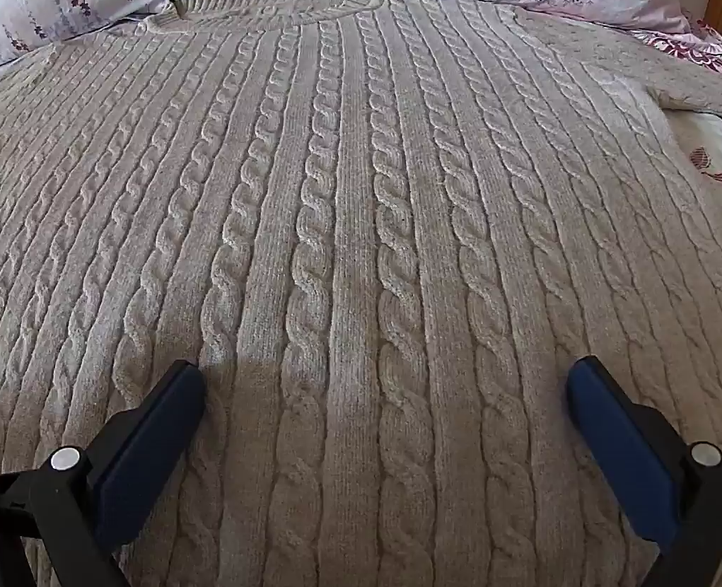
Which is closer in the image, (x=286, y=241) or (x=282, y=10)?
(x=286, y=241)

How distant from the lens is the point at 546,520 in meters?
0.089

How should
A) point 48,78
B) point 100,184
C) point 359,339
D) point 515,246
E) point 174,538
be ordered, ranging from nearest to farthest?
point 174,538 → point 359,339 → point 515,246 → point 100,184 → point 48,78

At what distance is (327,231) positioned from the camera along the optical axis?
0.479 feet

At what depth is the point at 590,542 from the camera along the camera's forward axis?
0.085 metres

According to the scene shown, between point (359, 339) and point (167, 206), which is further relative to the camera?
point (167, 206)

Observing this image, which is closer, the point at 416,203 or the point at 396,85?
the point at 416,203

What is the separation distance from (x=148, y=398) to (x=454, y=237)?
106mm

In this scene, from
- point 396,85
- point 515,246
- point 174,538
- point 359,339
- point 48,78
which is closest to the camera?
point 174,538

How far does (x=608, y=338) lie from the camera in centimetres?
11.8

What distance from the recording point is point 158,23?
30.4 cm

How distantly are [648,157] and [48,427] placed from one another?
26.6 cm

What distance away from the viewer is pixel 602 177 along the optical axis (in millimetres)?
164

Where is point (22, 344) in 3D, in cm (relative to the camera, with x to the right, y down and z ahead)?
(-11.4, 2.1, 11.4)

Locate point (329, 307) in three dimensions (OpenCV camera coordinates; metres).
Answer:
(-0.009, 0.004, 0.126)

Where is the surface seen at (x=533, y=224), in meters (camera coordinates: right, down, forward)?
(0.062, -0.024, 0.148)

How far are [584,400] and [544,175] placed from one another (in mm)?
104

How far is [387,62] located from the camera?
0.232m

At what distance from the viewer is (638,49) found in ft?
0.909

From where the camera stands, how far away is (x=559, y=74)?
8.91 inches

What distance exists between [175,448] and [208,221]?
8.6 centimetres

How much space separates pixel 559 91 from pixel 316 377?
0.687 ft

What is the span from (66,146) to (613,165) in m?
0.280
